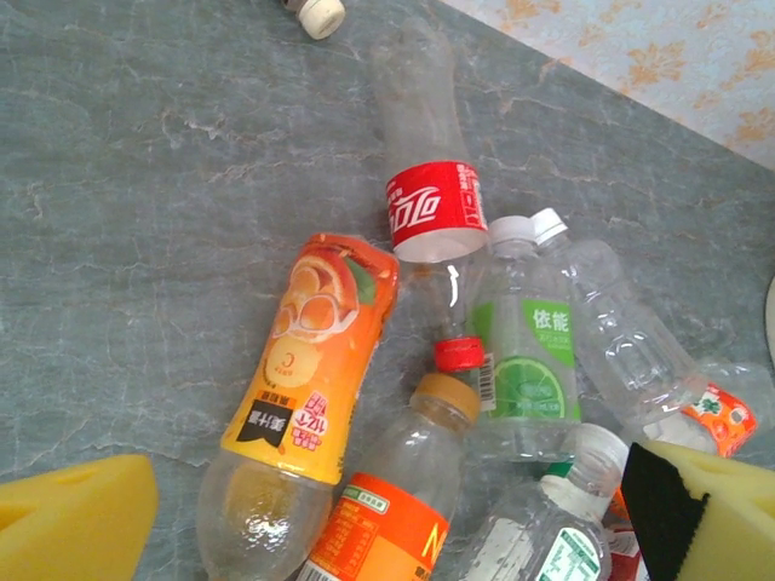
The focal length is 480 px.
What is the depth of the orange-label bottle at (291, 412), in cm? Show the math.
Physical size ≈ 5.5 cm
Edges: (245, 393), (348, 436)
Size in pixels = sqrt((348 - 245)^2 + (436 - 393)^2) = 112 px
Depth = focal length * physical size / size in pixels = 480 * 5.5 / 112 = 23.6 cm
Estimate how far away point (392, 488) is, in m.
0.236
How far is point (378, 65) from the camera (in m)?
0.349
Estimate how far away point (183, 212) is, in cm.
29.3
